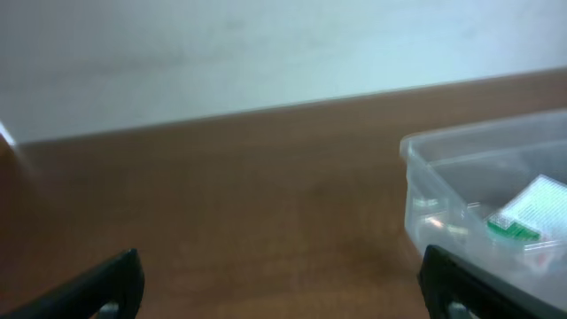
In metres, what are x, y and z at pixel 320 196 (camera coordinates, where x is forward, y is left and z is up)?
(0.365, -0.046, -0.045)

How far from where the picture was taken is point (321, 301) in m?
0.247

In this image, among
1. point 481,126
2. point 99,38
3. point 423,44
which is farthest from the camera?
point 423,44

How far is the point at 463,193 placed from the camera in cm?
30.4

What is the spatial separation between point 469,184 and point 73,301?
1.102ft

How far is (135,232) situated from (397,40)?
0.562 m

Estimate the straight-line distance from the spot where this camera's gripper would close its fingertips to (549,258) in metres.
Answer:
0.183

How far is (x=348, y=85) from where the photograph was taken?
607mm

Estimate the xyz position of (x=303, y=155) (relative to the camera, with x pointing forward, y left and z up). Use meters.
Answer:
(0.450, -0.031, 0.008)

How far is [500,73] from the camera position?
61.3cm

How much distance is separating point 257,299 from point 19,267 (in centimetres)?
28.4

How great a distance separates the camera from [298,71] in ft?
1.917

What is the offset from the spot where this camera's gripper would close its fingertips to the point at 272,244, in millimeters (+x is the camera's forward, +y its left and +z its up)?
(212, 11, -56)

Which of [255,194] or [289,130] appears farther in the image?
[289,130]

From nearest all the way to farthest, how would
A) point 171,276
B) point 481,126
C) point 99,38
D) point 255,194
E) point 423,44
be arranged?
point 481,126 < point 171,276 < point 255,194 < point 99,38 < point 423,44

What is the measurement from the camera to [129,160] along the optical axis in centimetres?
50.4

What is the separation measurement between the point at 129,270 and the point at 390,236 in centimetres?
26.7

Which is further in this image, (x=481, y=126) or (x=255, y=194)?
(x=255, y=194)

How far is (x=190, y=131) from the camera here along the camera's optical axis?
1.902ft

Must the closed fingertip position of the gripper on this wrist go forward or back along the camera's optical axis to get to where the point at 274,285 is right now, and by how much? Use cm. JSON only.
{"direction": "forward", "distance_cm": 17.0}

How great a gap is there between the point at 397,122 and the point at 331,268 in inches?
12.83

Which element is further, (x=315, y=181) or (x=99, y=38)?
(x=99, y=38)

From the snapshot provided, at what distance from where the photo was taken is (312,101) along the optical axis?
62.0 cm

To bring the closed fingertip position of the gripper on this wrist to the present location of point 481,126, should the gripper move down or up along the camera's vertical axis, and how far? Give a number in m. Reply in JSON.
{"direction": "up", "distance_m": 0.066}

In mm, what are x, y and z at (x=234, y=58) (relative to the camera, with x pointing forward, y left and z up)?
(563, 97, 200)

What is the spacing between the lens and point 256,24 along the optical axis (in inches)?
21.03

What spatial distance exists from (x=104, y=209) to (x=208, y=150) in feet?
0.590
